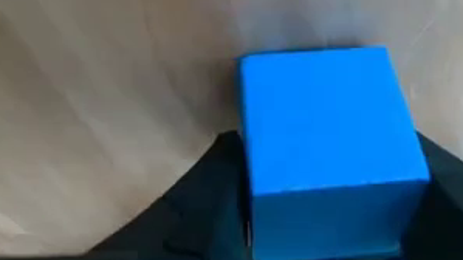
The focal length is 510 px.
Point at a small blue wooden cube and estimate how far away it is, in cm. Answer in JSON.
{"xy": [327, 147], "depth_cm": 8.4}
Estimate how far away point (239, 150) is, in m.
0.096
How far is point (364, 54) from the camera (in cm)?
9.8
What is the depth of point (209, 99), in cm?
10.5
